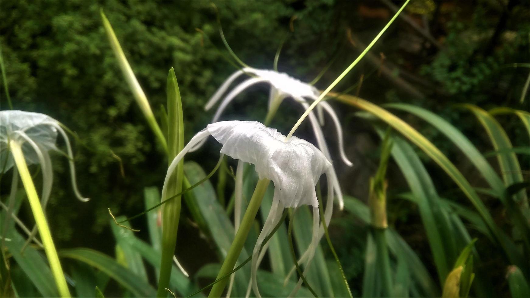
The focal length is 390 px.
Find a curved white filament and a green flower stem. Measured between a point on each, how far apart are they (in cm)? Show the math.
Curved white filament: pixel (45, 179), depth ≈ 22.2 cm
Green flower stem: pixel (133, 83), depth ≈ 23.0 cm
Offset in the image plane ≈ 7.4 cm
Depth offset = 23.0 − 22.2 = 0.8 cm
Straight-line distance = √(offset in the image plane² + depth offset²) = √(7.4² + 0.8²) = 7.4 cm
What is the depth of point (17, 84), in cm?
26.1
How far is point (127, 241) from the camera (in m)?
0.32
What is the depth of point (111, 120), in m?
0.32
